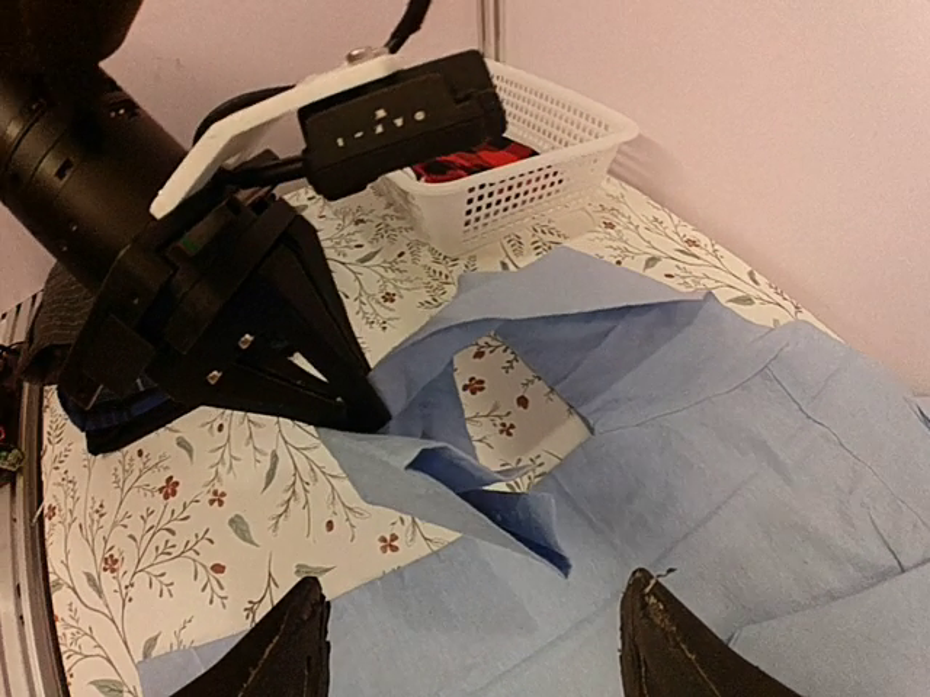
From the fingertips, the distance to the blue cloth located at [750, 461] comes to thirty centimetres.
